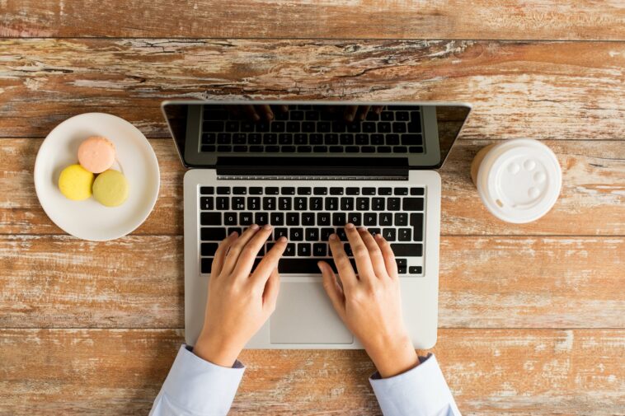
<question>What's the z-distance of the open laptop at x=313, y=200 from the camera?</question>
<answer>~78.3 cm</answer>
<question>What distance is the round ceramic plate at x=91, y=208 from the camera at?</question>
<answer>~78.6 cm</answer>
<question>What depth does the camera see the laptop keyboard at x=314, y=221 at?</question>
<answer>~78.4 cm</answer>
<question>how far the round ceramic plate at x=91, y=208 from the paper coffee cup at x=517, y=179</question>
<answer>~52.4 cm</answer>
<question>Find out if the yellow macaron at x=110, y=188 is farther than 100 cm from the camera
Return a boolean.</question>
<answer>false</answer>
